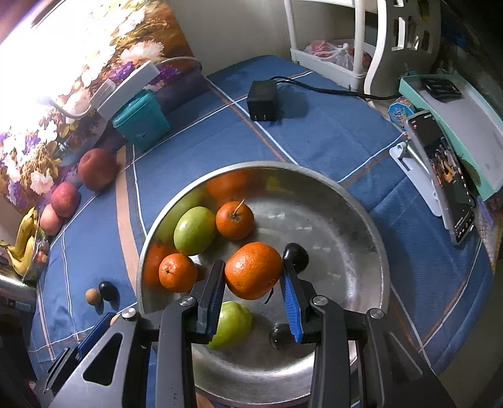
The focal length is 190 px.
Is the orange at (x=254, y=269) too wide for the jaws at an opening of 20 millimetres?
Yep
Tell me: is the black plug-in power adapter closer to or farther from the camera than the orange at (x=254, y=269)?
Farther
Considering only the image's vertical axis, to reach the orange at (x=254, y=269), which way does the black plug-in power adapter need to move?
Down
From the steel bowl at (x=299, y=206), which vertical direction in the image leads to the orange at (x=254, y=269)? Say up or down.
Down
